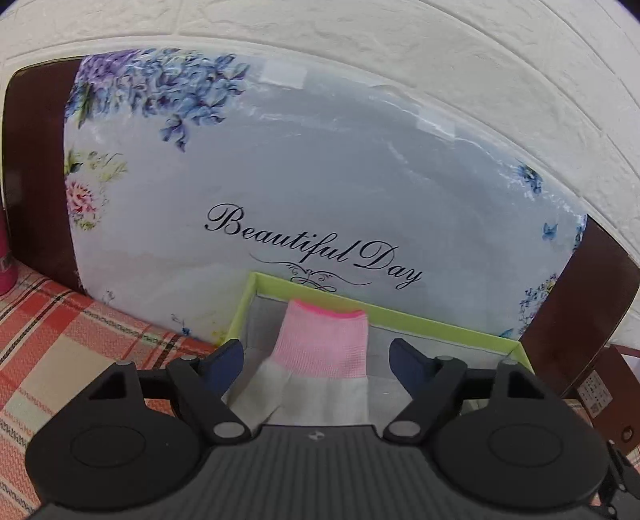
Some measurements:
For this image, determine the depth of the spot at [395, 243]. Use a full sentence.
Looking through the camera, the spot at [395, 243] is about 21.5cm away.
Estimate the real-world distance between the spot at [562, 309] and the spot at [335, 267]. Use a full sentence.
The real-world distance between the spot at [562, 309] and the spot at [335, 267] is approximately 26.1cm.
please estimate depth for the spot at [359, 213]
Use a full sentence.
The distance between the camera and the spot at [359, 213] comes out to 20.6cm.
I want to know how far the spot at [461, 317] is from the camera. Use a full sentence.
Looking through the camera, the spot at [461, 317] is about 24.8cm away.
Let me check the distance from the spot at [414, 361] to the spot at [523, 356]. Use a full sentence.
The distance of the spot at [414, 361] from the spot at [523, 356] is about 21.6cm.
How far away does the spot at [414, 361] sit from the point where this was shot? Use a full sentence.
From where the picture was taken, the spot at [414, 361] is about 11.5cm away.
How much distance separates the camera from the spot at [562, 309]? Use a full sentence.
The depth of the spot at [562, 309] is 24.3cm.
